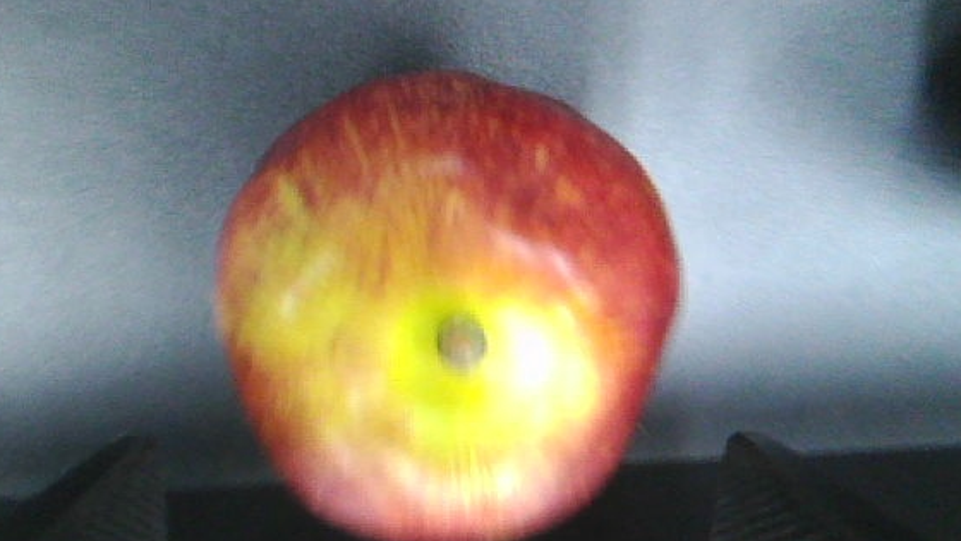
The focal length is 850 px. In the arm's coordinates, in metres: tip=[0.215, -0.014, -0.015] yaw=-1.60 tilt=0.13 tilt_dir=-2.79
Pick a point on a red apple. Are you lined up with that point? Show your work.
Red apple: pixel (452, 315)
Going straight down, the gripper lands at: (444, 503)
Error right in the image ≈ 0.000 m
Error up in the image ≈ 0.030 m
Image right, in the arm's axes = (cos(yaw), sin(yaw)) = (cos(-1.60), sin(-1.60)) = (-0.029, -1.000)
Image up, in the arm's axes = (-sin(yaw), cos(yaw)) = (1.000, -0.029)
Move = error right × image right + error up × image up = 0.000 × (-0.029, -1.000) + 0.030 × (1.000, -0.029) = (0.030, -0.001) m
New position = tip + move = (0.215, -0.014) + (0.030, -0.001) = (0.245, -0.015) m
Distance to move = √(0.030² + (-0.001)²) = 0.030 m
Lined up (within 0.02 m)? 0.030 ≥ 0.02, so no
